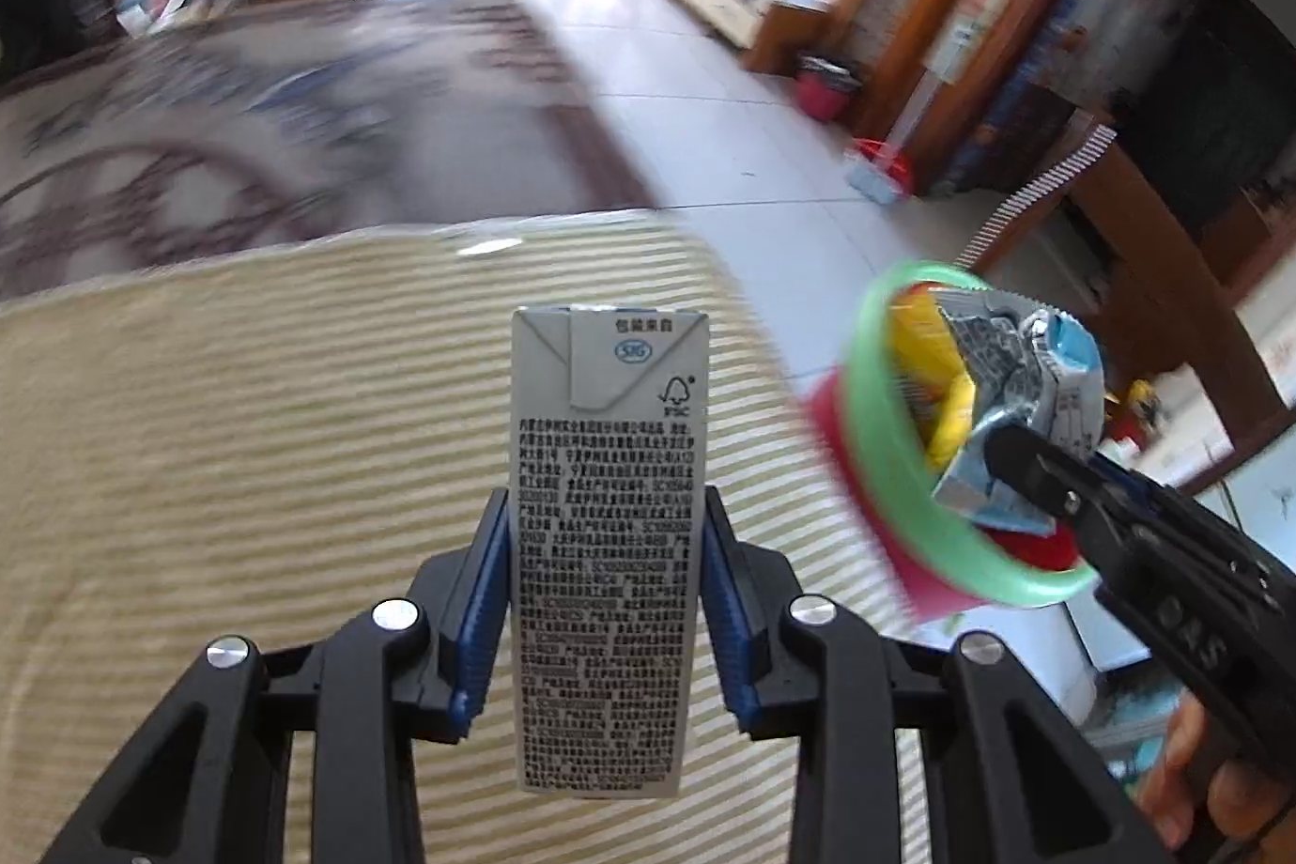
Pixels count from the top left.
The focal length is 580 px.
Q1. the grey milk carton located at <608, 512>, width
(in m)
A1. 0.032 meters

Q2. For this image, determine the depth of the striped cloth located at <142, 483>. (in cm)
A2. 20.6 centimeters

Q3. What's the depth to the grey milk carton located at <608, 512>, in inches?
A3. 3.8 inches

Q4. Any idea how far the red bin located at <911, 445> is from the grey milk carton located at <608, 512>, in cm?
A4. 22.6 centimeters

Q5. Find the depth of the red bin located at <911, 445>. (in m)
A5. 0.261 meters

